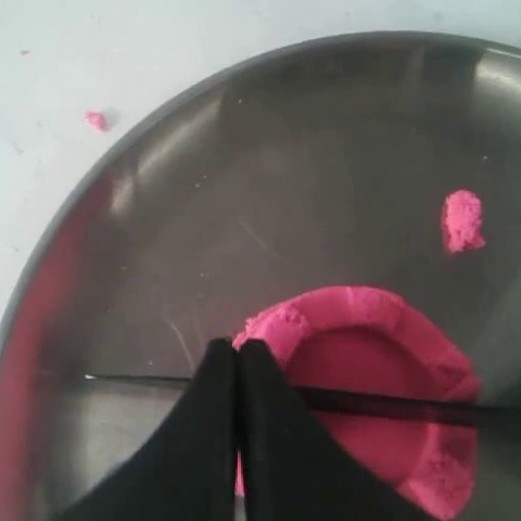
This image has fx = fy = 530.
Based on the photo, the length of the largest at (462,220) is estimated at 2.2 cm.
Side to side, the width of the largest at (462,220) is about 1.4 cm.
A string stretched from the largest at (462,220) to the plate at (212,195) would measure 8.7 cm.
